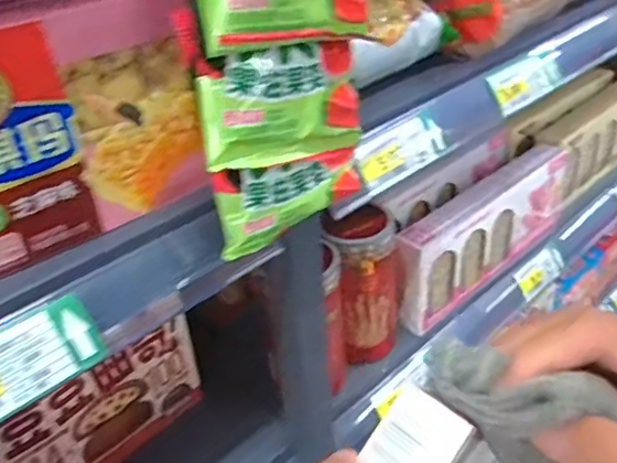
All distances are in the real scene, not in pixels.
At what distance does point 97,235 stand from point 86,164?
4.5 centimetres

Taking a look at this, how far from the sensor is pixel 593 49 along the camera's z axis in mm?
747

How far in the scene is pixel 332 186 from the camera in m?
0.365

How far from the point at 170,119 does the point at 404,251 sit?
322 millimetres

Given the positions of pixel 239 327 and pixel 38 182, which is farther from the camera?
pixel 239 327

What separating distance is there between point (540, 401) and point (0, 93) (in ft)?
0.877

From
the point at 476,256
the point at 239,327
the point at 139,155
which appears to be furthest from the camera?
the point at 476,256

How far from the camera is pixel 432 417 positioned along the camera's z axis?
0.691 ft

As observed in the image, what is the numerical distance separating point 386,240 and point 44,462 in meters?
0.341

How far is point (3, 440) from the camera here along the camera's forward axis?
457mm

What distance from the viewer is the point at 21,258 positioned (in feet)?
1.091

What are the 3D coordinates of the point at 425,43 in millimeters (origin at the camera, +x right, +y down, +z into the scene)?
(97, -156, 514)

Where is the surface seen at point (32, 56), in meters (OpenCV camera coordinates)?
(-0.130, -0.083, 0.293)

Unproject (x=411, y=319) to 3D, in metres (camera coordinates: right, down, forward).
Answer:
(0.108, 0.092, 0.652)

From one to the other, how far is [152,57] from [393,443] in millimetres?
241

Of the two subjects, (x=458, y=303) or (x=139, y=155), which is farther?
(x=458, y=303)

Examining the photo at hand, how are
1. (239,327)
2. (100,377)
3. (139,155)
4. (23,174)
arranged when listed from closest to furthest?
(23,174) < (139,155) < (100,377) < (239,327)

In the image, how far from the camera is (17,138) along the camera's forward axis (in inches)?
12.00

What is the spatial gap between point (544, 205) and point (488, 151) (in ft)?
0.318

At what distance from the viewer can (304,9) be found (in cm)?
28.6

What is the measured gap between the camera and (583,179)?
0.850m

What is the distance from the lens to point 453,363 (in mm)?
238

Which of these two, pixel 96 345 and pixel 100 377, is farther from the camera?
pixel 100 377
